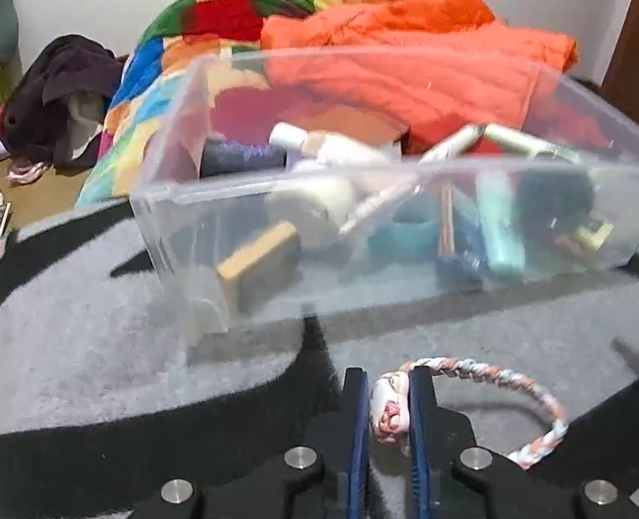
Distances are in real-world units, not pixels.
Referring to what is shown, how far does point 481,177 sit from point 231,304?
10.6cm

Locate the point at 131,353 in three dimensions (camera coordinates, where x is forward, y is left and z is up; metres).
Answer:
(0.159, 0.083, -0.039)

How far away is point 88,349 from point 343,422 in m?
0.130

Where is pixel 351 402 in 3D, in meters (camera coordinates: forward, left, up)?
(0.102, -0.008, -0.038)

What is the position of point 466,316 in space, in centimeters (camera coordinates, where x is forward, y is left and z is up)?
(17.3, -6.6, -2.6)

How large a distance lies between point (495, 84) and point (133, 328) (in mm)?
287

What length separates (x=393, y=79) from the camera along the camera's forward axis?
256mm

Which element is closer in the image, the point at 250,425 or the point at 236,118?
the point at 250,425

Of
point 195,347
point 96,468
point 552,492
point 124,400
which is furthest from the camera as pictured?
point 195,347

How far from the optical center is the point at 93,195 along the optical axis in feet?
1.402

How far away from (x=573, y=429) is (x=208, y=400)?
0.474ft

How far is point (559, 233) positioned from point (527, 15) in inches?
83.95

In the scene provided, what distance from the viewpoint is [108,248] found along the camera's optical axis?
0.206 m

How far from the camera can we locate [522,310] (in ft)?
0.570

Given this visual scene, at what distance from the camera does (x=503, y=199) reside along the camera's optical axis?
14.2 centimetres

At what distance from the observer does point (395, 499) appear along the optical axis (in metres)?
0.116

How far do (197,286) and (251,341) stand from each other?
3.6 centimetres

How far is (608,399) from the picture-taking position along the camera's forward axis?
133mm

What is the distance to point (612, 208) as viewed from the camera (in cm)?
15.5

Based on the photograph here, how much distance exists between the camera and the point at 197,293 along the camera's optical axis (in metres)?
0.149

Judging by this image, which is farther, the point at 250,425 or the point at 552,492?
the point at 250,425

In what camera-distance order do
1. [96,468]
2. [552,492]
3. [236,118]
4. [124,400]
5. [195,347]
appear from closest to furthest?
1. [552,492]
2. [96,468]
3. [124,400]
4. [195,347]
5. [236,118]
